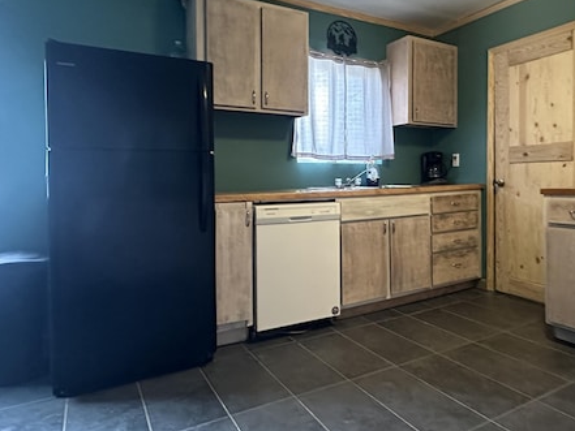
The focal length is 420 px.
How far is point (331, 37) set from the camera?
349cm

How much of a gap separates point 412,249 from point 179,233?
183cm

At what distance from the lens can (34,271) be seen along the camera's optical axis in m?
2.33

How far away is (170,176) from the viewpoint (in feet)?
7.36

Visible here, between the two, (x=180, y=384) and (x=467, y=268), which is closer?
(x=180, y=384)

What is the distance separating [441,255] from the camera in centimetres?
340

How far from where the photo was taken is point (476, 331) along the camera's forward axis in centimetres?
270

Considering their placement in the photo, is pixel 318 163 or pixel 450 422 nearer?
pixel 450 422

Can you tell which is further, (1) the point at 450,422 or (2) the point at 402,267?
(2) the point at 402,267

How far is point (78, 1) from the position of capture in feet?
8.90

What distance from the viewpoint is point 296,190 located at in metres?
3.13

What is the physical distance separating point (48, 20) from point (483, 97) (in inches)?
132

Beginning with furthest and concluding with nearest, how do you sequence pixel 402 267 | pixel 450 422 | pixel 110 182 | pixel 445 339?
pixel 402 267
pixel 445 339
pixel 110 182
pixel 450 422

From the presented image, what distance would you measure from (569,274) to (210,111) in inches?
90.3

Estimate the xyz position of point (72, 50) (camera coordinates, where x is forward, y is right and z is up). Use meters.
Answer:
(2.03, -1.00, 0.79)

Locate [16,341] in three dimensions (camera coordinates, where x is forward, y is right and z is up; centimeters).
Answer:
(232, -135, -63)

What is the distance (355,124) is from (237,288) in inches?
71.6

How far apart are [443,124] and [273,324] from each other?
2409 millimetres

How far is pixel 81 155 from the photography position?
2089 millimetres

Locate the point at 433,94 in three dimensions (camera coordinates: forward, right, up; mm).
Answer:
(3650, 1350, 1120)

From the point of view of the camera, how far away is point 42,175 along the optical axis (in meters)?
2.74

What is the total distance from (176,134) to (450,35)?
9.80ft

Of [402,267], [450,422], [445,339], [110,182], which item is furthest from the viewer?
[402,267]
